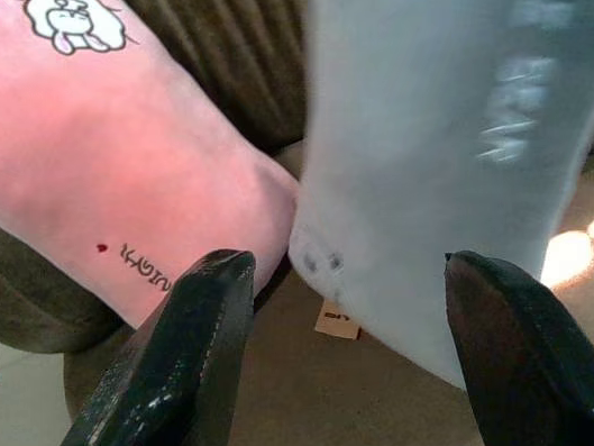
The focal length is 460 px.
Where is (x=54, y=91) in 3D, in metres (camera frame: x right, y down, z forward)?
(-0.200, -0.108, 0.380)

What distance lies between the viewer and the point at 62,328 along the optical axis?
50.3 cm

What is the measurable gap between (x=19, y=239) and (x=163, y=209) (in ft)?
0.412

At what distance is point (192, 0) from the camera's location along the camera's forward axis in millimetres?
530

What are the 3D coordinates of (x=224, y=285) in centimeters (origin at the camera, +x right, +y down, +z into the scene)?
(-1.2, 1.1, 7.7)

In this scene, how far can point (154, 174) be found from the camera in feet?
1.347

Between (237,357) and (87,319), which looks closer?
(237,357)

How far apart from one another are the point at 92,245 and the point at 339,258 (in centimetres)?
21.5

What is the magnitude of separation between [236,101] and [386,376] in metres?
0.385

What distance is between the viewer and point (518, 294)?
0.074m

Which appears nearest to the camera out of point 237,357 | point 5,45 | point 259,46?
point 237,357

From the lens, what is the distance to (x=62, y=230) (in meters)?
0.394

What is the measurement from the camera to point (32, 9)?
0.389 meters

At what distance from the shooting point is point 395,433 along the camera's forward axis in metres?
0.407

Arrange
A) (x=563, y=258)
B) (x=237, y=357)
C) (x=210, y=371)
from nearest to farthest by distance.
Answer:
(x=210, y=371)
(x=237, y=357)
(x=563, y=258)

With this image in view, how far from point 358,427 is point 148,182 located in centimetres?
29.2

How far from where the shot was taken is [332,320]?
46.5 cm

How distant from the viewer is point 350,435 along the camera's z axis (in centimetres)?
41.3

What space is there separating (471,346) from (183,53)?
1.776 ft

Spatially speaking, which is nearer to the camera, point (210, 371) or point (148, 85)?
point (210, 371)

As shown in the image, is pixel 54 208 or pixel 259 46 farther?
pixel 259 46

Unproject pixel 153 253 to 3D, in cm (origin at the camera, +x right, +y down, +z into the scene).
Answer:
(-12.9, 2.7, 41.4)
